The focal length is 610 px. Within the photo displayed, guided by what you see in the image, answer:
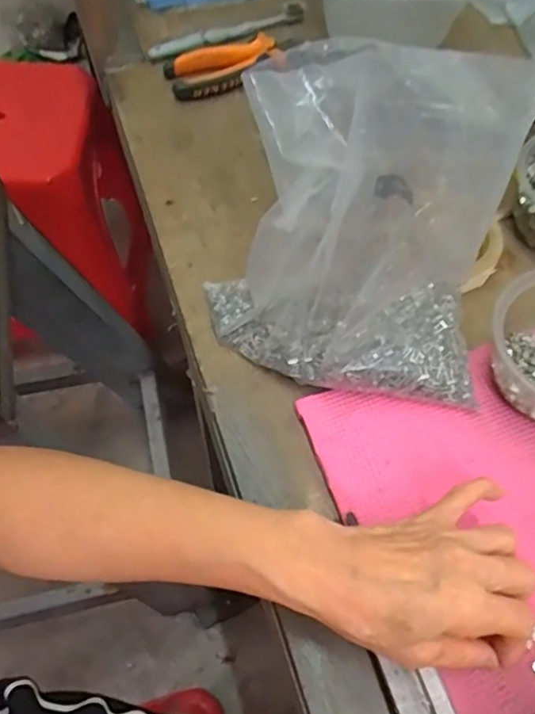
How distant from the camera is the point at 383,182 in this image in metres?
0.43

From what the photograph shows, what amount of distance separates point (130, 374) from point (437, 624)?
2.719 feet

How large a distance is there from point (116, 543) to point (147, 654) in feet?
2.53

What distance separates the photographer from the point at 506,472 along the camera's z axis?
0.41m

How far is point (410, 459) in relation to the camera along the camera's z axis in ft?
1.36

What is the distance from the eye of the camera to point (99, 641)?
0.99 meters

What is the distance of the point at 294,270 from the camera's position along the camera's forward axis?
43.7 centimetres

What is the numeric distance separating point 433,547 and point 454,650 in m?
0.06

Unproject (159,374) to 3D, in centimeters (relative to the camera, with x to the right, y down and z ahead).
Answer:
(-19.8, 3.3, 112.3)

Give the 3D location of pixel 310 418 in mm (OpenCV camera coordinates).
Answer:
(30, 44, 428)

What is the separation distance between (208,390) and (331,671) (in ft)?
0.68

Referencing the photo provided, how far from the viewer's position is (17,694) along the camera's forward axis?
466 mm

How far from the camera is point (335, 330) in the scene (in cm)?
42.8

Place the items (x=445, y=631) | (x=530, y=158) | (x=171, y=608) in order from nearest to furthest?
(x=445, y=631)
(x=530, y=158)
(x=171, y=608)

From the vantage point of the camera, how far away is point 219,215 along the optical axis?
1.783 ft

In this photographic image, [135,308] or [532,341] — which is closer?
[532,341]

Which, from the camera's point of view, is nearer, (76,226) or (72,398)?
(76,226)

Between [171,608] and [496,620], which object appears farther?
[171,608]

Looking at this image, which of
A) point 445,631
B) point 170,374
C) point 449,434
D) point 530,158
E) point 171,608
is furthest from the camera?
point 170,374

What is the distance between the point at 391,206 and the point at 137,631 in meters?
0.85

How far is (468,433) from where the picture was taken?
1.391ft

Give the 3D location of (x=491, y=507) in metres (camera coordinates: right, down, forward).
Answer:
(0.150, 0.101, 0.399)

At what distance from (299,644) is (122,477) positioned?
0.15m
